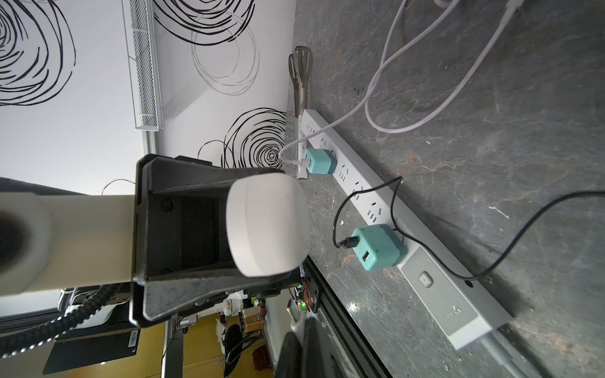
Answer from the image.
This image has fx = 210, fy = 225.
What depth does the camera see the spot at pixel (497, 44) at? 19.8 centimeters
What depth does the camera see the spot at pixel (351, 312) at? 36.4 centimeters
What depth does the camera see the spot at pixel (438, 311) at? 20.2 centimeters
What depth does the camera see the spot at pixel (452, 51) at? 23.1 centimeters
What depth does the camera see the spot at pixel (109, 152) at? 58.1 centimeters
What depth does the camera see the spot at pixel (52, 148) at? 53.8 centimeters
